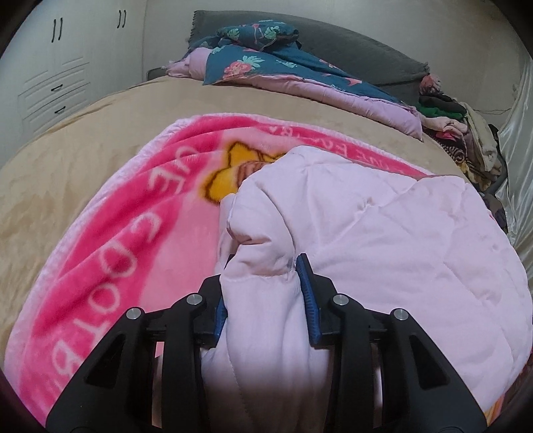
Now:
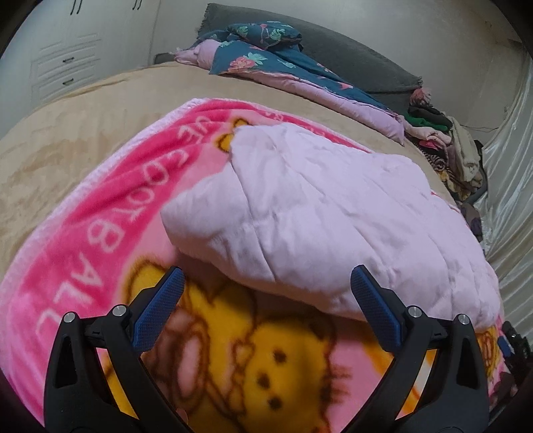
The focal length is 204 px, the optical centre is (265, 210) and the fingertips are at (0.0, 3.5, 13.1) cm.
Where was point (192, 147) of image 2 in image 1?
[167, 204]
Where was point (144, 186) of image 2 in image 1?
[106, 281]
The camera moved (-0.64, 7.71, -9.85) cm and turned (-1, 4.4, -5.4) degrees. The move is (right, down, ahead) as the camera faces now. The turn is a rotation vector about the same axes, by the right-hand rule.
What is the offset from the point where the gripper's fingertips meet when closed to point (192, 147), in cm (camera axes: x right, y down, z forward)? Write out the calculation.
Match in image 1: (167, 204)
Lens distortion: small
Corrected for the turn = (167, 204) rotated by (1, -4.4, 5.4) degrees = (148, 190)
Parallax in x = 148 - 192 = -44 px
Pixels from centre = 148 - 265 = -117 px
Depth = (focal length * move right - pixels from centre * move ahead) / parallax = (204 * (-0.64) - (-117) * (-9.85)) / (-44) = (-130.56 - 1152.45) / (-44) = -1283.01 / (-44) = 29.2 cm
Right of the camera: about -11.4 cm
Down from the camera: about -9.7 cm
Offset = (right, down, depth) - fingertips = (-11.4, -9.7, 29.2) - (0.0, 3.5, 13.1) = (-11.4, -13.2, 16.1) cm
Between the fingers? no
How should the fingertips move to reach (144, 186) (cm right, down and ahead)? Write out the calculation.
Match in image 1: (106, 281)
Lens distortion: too large to triangulate
Estimated depth: about 21.9 cm
Right of the camera: about -15.0 cm
Down from the camera: about -2.9 cm
Offset = (right, down, depth) - fingertips = (-15.0, -2.9, 21.9) - (0.0, 3.5, 13.1) = (-15.0, -6.4, 8.8) cm
Between the fingers? no
